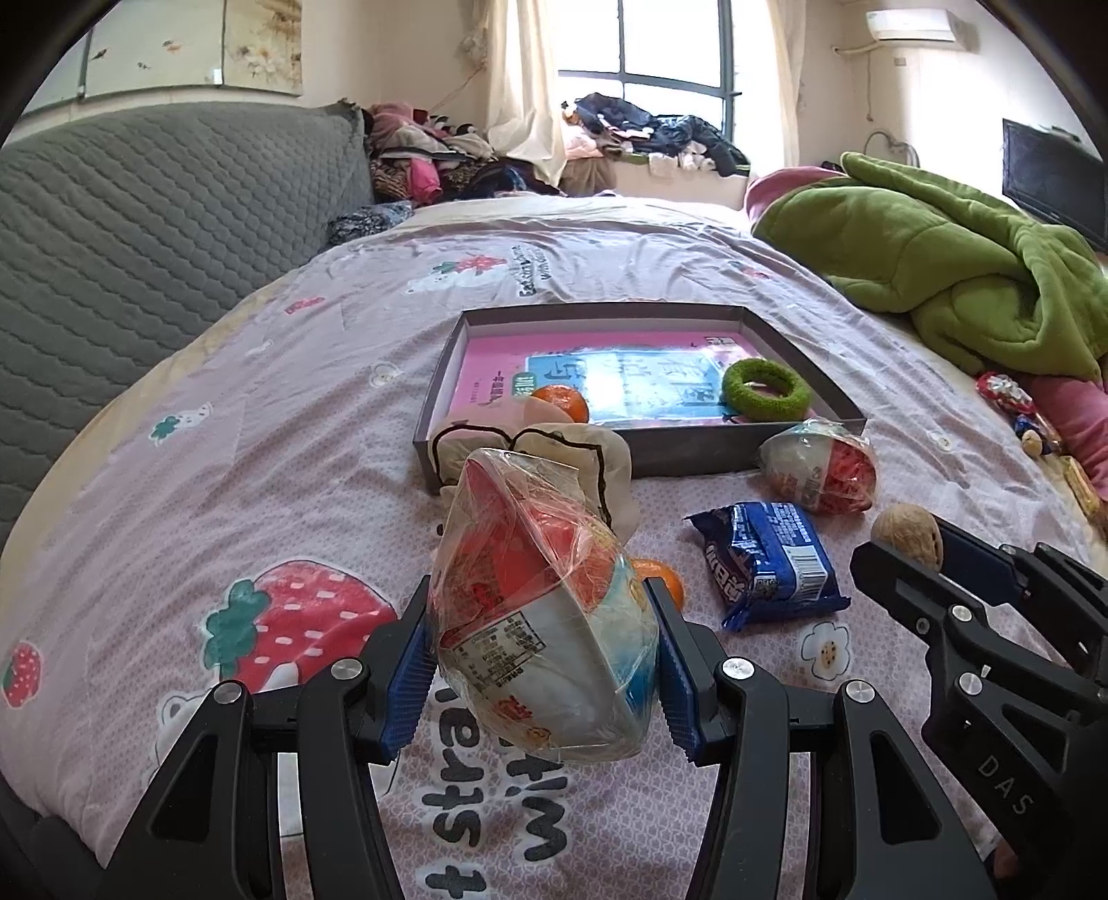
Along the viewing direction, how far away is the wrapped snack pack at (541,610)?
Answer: 0.075 m.
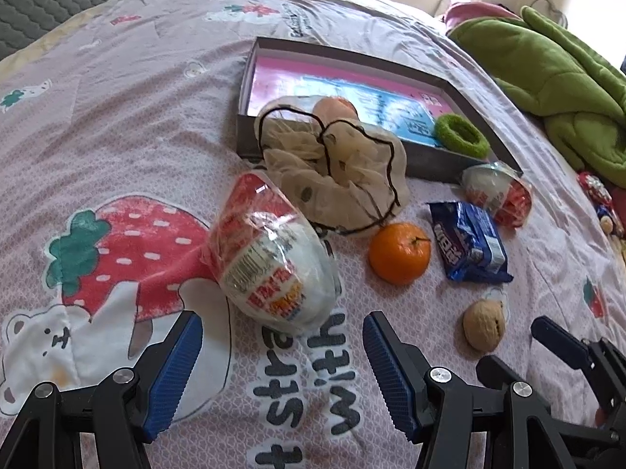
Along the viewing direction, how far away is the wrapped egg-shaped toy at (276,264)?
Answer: 0.117 m.
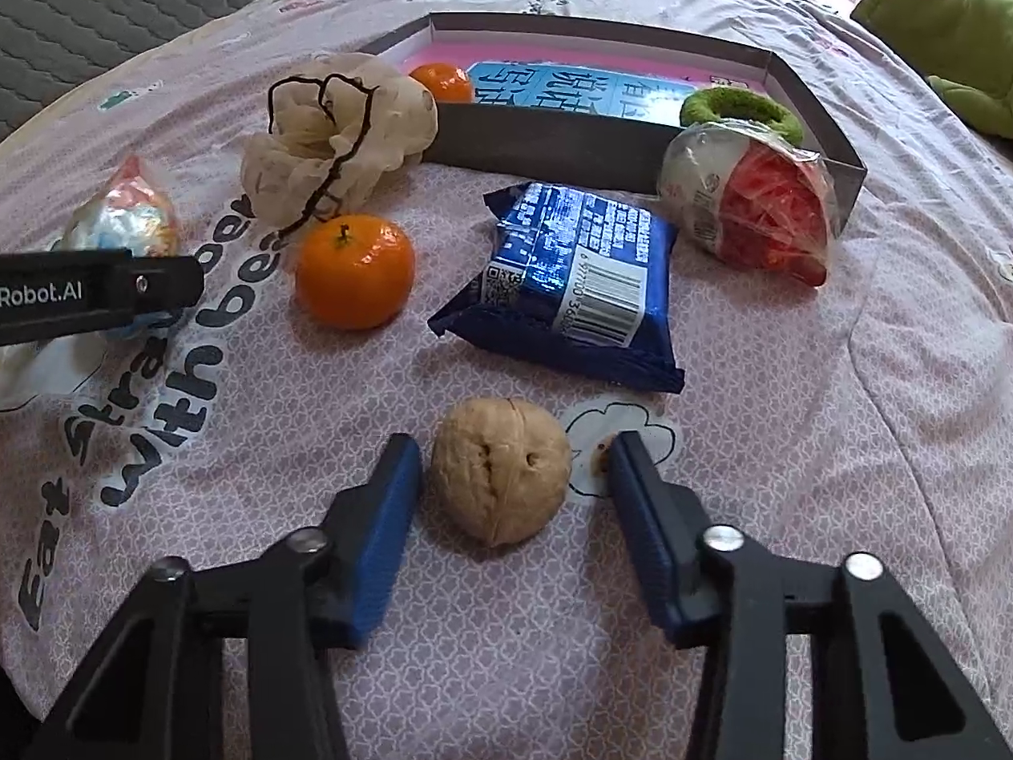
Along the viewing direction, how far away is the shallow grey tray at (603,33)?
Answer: 0.352 m.
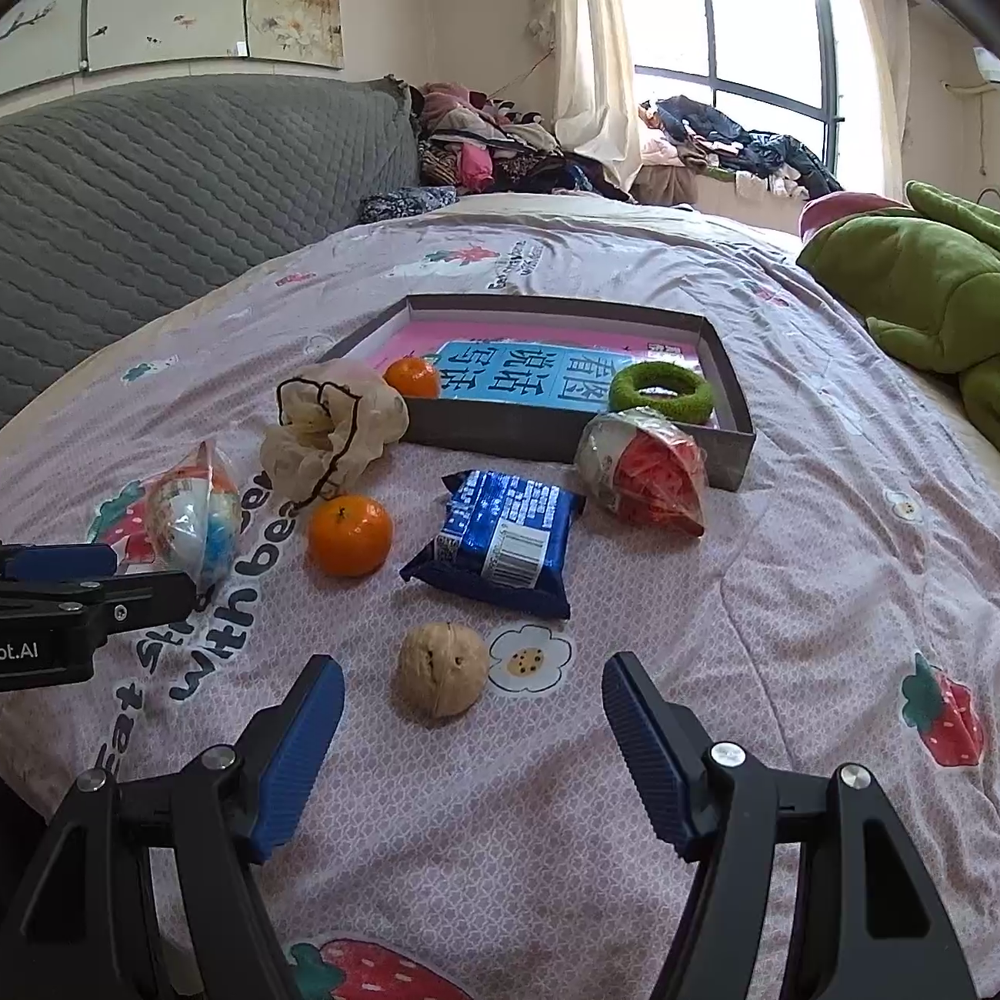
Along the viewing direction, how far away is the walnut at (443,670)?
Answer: 0.155 m.
